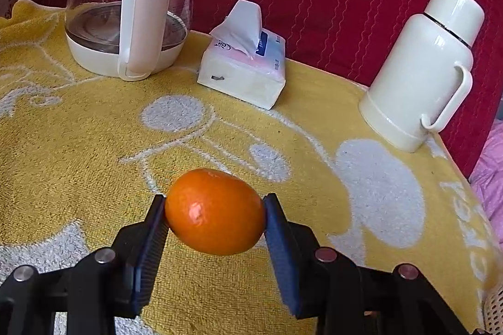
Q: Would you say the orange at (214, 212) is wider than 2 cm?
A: yes
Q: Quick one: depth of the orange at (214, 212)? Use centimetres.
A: roughly 10.0 cm
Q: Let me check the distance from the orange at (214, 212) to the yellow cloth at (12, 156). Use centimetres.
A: roughly 16.9 cm
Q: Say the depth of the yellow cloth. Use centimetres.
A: roughly 17.2 cm
